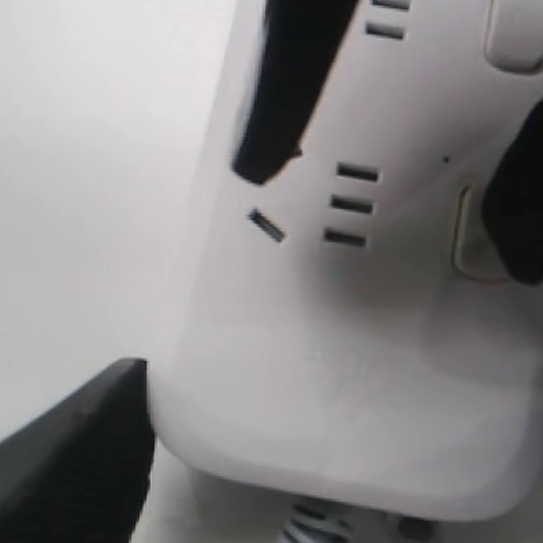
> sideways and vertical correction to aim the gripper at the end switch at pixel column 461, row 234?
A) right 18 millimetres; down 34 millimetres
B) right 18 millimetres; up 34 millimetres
B)
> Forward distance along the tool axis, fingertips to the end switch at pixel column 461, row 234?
8 millimetres.
